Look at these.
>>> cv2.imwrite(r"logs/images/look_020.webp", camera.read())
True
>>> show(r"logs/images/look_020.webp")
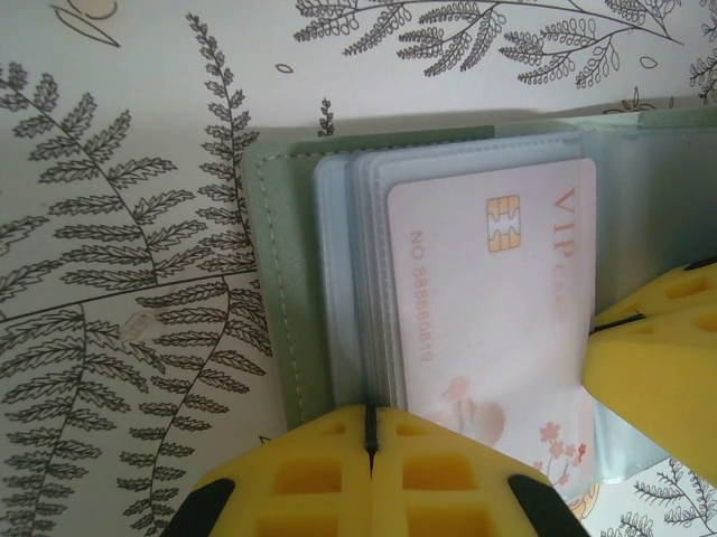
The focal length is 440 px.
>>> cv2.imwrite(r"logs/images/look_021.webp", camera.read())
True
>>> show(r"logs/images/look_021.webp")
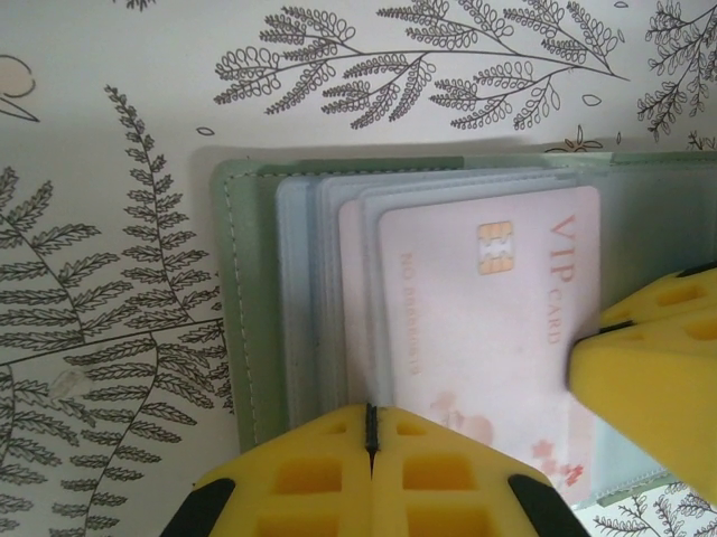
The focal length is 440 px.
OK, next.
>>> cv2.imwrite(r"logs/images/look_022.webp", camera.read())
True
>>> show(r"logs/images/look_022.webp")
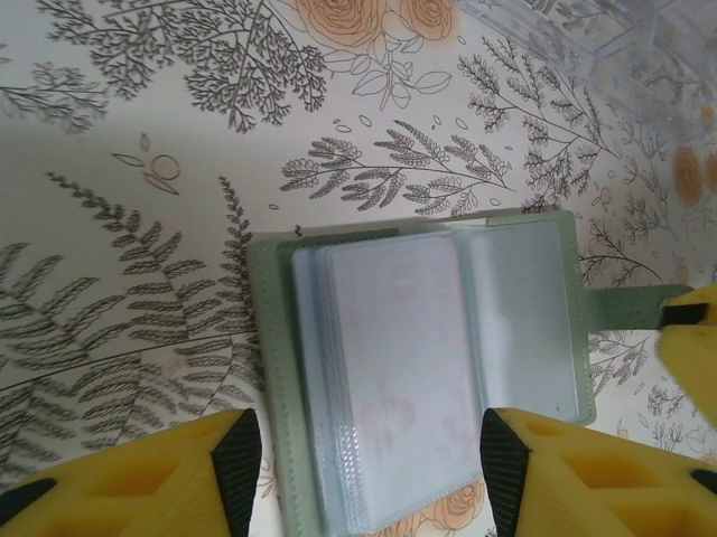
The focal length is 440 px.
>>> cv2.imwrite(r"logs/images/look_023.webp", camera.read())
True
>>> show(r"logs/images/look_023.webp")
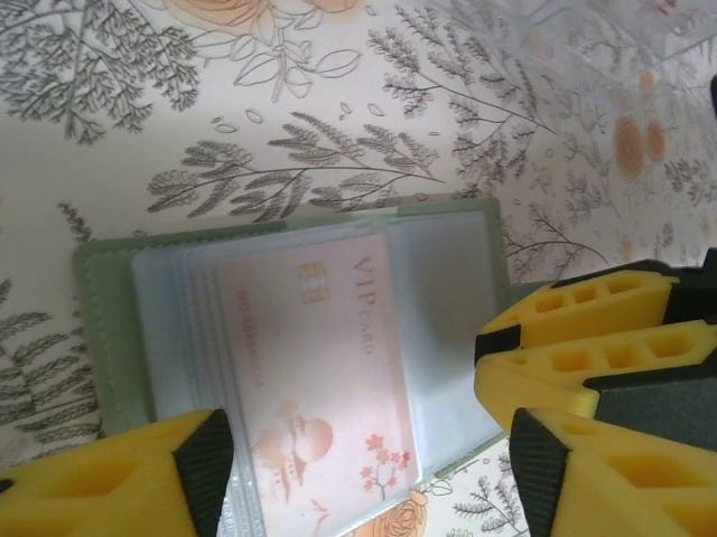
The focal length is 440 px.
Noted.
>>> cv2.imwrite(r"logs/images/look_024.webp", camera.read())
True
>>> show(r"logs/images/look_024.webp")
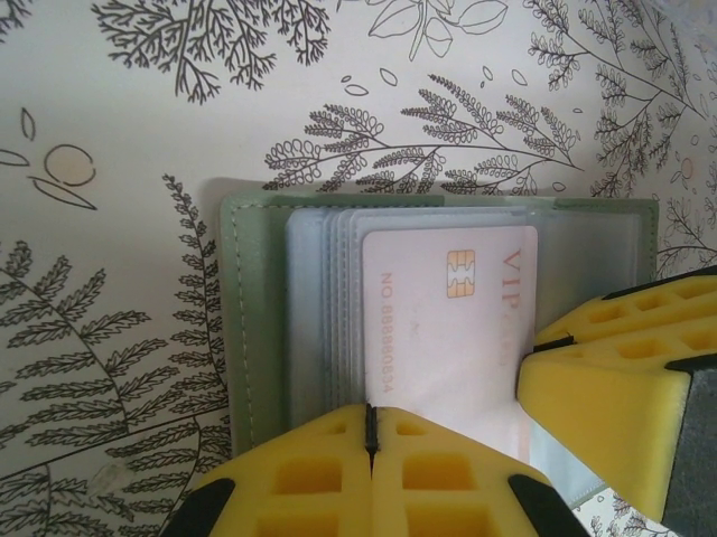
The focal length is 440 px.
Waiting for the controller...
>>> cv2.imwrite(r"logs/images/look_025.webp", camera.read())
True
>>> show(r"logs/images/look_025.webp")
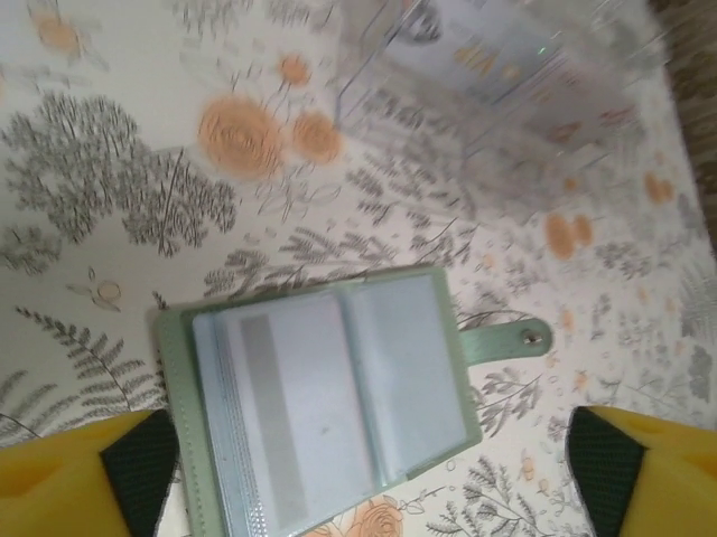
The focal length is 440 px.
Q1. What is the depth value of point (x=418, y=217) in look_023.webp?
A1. 7 inches

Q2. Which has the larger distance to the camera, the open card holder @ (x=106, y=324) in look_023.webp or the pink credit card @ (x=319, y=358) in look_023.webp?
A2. the pink credit card

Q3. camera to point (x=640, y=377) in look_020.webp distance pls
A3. 4 inches

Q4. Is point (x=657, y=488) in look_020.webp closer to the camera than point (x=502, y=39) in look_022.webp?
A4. yes

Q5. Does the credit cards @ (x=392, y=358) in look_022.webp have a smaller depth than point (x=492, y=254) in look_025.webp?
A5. yes

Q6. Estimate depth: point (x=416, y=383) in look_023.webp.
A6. 6 inches

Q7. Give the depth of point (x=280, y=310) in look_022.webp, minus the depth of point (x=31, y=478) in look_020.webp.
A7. 2 inches

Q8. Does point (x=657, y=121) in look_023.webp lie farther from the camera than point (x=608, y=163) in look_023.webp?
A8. yes

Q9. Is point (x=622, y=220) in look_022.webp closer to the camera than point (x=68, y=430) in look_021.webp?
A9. no

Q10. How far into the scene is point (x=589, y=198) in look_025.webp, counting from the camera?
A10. 15 inches

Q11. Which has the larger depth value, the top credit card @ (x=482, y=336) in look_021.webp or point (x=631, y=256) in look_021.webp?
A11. point (x=631, y=256) in look_021.webp

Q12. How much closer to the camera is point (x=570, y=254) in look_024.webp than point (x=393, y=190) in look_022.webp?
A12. 1 inch

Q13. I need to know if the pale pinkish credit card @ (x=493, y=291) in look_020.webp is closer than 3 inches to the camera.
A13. no

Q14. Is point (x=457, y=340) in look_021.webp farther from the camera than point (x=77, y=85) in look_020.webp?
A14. yes

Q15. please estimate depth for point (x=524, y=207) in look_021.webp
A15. 4 inches

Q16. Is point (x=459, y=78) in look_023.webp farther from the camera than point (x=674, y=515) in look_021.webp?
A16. yes

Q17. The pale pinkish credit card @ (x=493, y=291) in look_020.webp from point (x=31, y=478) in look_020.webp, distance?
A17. 4 inches

